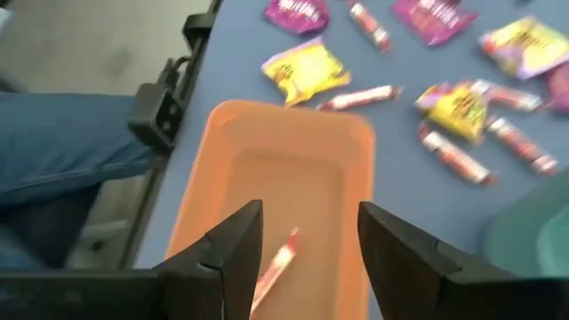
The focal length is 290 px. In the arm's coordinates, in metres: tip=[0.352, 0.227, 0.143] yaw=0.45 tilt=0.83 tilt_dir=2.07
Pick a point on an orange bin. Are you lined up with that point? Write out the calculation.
Orange bin: at (293, 169)
Where the gripper would land if it went straight down: (309, 261)
Gap right in the picture ≈ -0.013 m
Gap up in the picture ≈ 0.084 m
Picture right, in the arm's axes = (cos(yaw), sin(yaw)) = (cos(0.45), sin(0.45)) = (0.900, 0.435)
Picture up, in the arm's axes = (-sin(yaw), cos(yaw)) = (-0.435, 0.900)
Move = gap right × picture right + gap up × picture up = -0.013 × (0.900, 0.435) + 0.084 × (-0.435, 0.900) = (-0.048, 0.070) m
Goal = tip + move = (0.352, 0.227) + (-0.048, 0.070) = (0.304, 0.297) m
Length of the move = √((-0.048)² + 0.070²) = 0.085 m
Lined up (within 0.02 m)? 0.085 ≥ 0.02, so no
